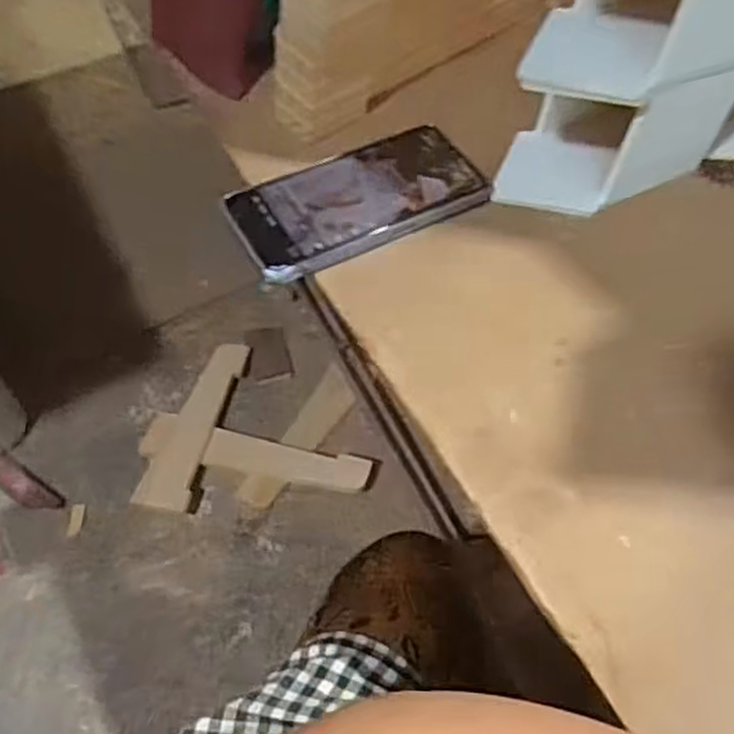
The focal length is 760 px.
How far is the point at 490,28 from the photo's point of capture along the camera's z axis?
0.58 meters

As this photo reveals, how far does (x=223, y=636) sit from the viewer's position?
3.486 ft

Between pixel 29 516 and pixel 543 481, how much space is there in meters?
0.97

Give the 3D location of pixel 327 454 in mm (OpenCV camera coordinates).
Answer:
(-61, 135, 1176)

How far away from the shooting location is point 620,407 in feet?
1.42

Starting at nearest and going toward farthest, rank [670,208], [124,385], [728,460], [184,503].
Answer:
1. [728,460]
2. [670,208]
3. [184,503]
4. [124,385]

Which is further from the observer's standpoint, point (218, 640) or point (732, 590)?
point (218, 640)

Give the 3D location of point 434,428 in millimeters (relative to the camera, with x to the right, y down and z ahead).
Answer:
(36, 33, 407)

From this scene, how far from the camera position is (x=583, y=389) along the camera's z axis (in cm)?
43.3

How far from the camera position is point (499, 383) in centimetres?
42.8

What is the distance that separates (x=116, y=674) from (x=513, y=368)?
84.2 centimetres

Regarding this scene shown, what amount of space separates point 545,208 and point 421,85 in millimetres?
160

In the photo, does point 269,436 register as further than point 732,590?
Yes

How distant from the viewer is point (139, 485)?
1.17 m

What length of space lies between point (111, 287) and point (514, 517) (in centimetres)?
108.9

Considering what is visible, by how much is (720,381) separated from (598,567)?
0.493ft

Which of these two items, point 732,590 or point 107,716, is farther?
point 107,716

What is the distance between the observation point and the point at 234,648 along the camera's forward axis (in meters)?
1.05

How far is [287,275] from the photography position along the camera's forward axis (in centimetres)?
45.0

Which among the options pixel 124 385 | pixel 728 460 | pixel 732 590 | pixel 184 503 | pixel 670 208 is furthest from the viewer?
pixel 124 385

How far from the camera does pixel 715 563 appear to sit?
1.254 ft

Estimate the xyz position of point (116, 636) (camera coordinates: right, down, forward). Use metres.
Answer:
(-0.349, 0.376, 1.057)

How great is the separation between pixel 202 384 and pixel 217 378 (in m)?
0.03
